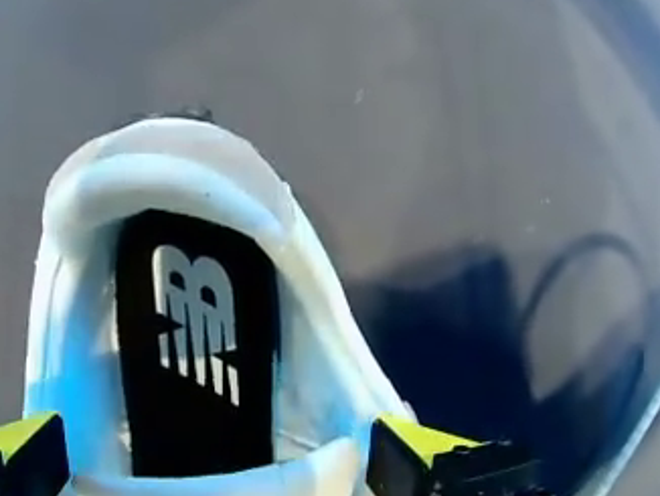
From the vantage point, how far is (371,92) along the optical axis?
0.20 m

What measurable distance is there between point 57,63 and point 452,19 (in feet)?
0.72

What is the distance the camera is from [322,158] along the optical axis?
7.81 inches

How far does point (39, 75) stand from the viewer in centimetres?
17.4

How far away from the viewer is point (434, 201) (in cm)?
20.7

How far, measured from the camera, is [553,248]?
22.1cm

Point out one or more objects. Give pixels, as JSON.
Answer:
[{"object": "dark insole", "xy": [195, 351]}]

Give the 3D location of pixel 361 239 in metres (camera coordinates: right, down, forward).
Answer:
(0.015, -0.004, 0.200)

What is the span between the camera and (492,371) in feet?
0.69

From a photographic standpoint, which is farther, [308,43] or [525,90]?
[525,90]

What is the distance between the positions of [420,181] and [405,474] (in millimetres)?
149

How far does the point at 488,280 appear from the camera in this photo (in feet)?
0.69

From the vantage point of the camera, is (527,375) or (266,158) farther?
(527,375)

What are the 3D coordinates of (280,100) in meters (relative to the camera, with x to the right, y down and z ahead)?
(-0.021, -0.071, 0.196)

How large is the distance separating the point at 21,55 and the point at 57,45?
2.4 cm

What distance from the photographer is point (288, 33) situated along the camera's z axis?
199mm

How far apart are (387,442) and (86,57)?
0.22 meters
